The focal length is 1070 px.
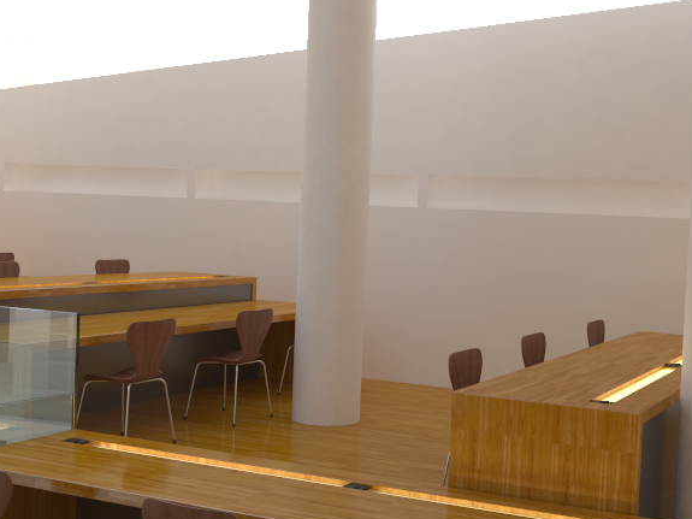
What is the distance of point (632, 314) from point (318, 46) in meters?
2.95

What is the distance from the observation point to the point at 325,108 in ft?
21.3

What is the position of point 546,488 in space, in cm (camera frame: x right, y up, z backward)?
(77, -88, -404)

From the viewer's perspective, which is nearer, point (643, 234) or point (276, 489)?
point (276, 489)

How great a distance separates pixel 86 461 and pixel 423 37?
485 centimetres

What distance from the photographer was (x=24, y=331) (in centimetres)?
526

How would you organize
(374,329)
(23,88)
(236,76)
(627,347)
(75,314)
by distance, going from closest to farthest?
(75,314)
(627,347)
(374,329)
(236,76)
(23,88)

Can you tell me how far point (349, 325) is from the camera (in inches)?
259

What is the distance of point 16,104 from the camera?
1029 centimetres

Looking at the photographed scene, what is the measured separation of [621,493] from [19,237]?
765 cm

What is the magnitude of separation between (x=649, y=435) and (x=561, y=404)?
15.2 inches

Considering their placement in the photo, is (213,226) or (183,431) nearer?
(183,431)

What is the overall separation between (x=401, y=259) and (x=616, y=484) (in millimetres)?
4590

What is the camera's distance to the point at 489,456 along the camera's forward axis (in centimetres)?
416

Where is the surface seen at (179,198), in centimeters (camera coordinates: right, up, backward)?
(-143, 53, -940)

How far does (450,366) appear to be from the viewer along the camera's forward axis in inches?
186

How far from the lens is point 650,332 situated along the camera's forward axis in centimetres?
692

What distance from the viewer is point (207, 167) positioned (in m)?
9.26

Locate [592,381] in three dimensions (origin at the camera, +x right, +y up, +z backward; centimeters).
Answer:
(109, -54, -464)

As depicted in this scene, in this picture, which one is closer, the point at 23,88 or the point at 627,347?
the point at 627,347

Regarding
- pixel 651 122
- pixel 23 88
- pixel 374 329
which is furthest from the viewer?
pixel 23 88

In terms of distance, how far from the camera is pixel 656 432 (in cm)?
418

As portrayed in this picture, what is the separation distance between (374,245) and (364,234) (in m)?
1.86
